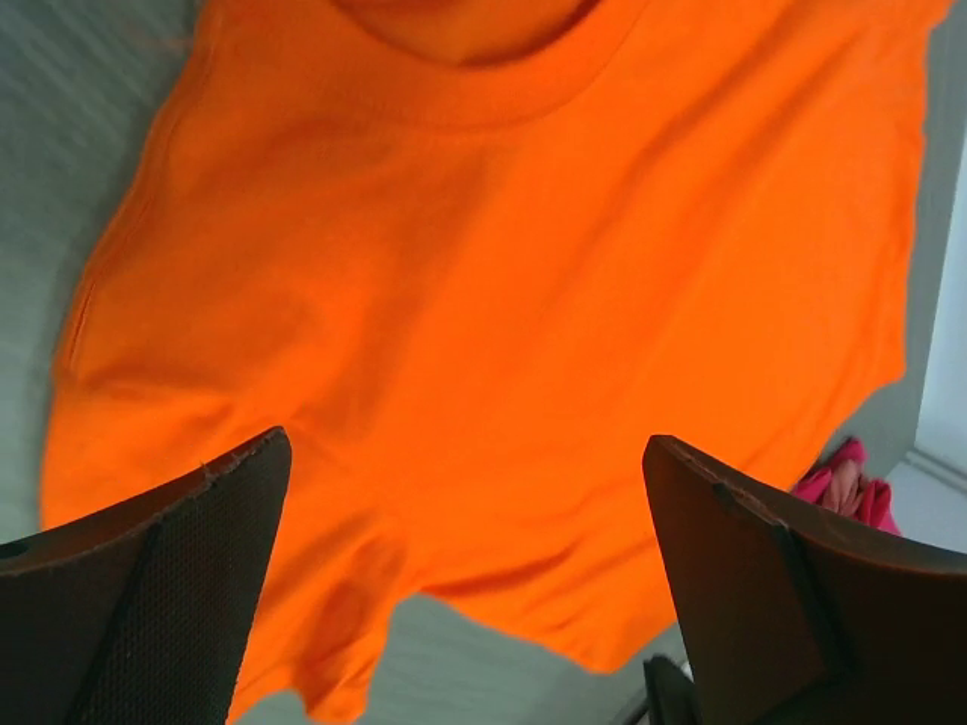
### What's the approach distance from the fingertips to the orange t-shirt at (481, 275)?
4.0 inches.

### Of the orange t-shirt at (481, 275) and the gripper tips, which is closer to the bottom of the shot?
The gripper tips.

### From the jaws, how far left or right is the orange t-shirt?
Right by 0.1 inches.

